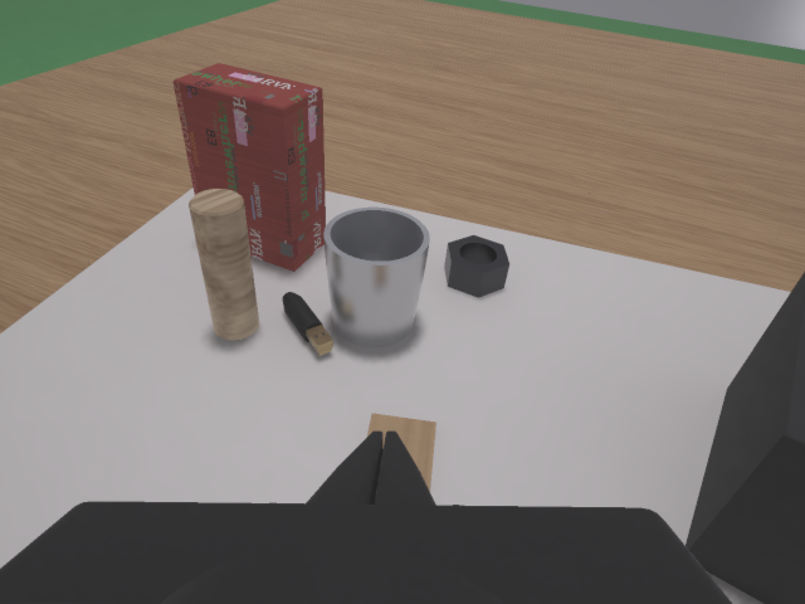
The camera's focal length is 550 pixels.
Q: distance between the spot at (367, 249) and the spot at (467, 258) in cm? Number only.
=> 6.8
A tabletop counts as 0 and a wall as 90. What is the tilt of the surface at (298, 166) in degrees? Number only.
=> 90
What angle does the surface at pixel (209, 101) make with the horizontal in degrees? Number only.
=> 90
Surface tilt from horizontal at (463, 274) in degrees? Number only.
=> 89
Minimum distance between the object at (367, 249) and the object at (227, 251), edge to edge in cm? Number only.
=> 3.3
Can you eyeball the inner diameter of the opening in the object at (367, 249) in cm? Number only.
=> 4.2
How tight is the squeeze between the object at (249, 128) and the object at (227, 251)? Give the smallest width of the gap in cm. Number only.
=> 4.0
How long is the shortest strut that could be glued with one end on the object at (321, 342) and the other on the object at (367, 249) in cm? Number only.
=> 0.7
